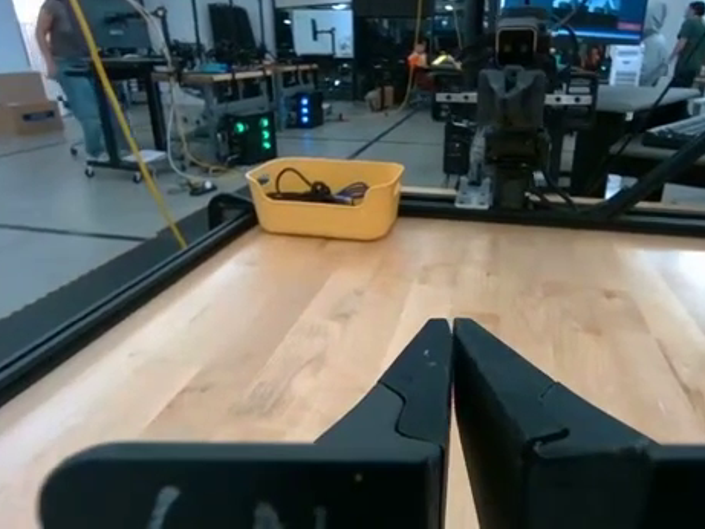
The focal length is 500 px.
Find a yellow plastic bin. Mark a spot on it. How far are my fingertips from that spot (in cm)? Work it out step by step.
Where the fingertips would meet: pixel (449, 345), depth ~ 11.0 cm
Yellow plastic bin: pixel (360, 222), depth ~ 64.6 cm
Ahead = object depth - fingertip depth = 64.6 - 11.0 = 53.6 cm
Right of the fingertips ~ -6.6 cm
Down from the fingertips ~ -6.6 cm
Straight-line distance = sqrt(ahead**2 + right**2 + down**2) = sqrt(53.6**2 + (-6.6)**2 + (-6.6)**2) = 54.4 cm
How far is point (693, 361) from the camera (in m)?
0.414
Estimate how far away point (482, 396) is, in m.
0.076
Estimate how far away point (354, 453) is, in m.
0.035
